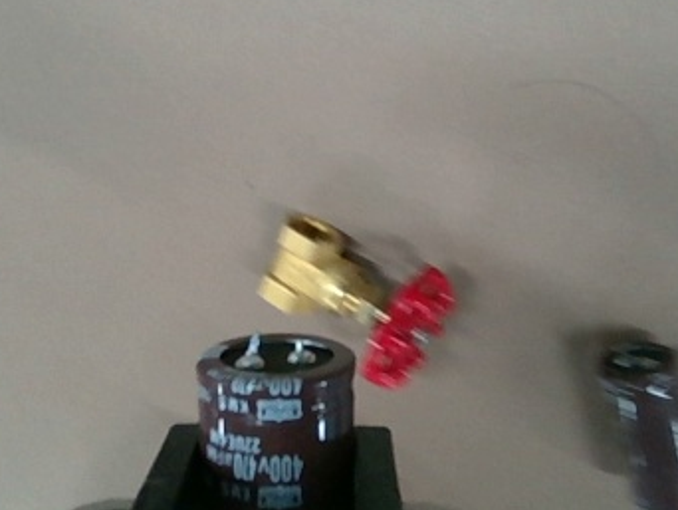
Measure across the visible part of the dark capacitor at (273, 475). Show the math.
Real size: about 2.7 cm
Opposite edges: (206, 476), (354, 474)
Apparent size = sqrt((354 - 206)^2 + (476 - 474)^2) = 148 px
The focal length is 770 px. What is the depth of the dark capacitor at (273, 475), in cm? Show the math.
Depth = focal length * real size / apparent size = 770 * 2.7 / 148 = 14.0 cm
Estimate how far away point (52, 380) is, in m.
0.379
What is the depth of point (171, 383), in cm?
36.2
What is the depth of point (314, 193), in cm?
32.1
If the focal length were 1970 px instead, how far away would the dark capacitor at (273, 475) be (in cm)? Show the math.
Depth = focal length * real size / apparent size = 1970 * 2.7 / 148 = 35.9 cm
